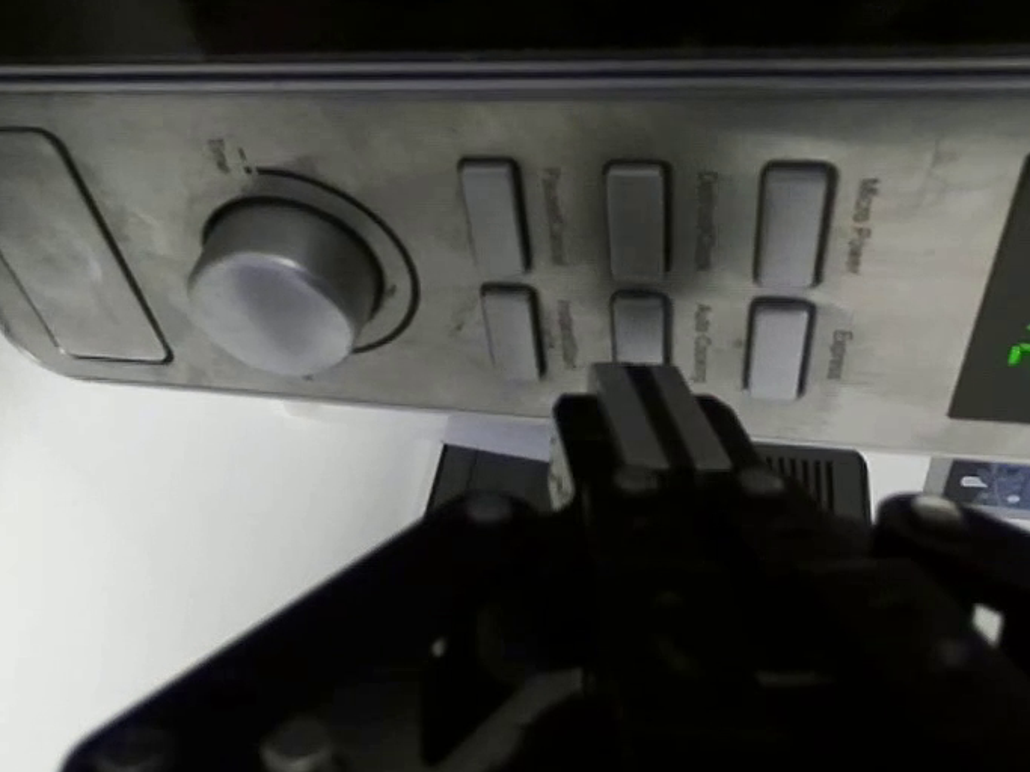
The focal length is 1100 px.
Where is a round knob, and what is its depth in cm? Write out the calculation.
Location: (288, 279)
Edges: (202, 248), (360, 327)
Apparent size = sqrt((360 - 202)^2 + (327 - 248)^2) = 177 px
Physical size: about 2.8 cm
Depth = focal length * physical size / apparent size = 1100 * 2.8 / 177 = 17.4 cm
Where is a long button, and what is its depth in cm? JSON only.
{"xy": [637, 177], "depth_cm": 15.1}
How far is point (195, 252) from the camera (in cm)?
18.6
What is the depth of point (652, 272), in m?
0.16
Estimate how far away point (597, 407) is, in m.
0.15
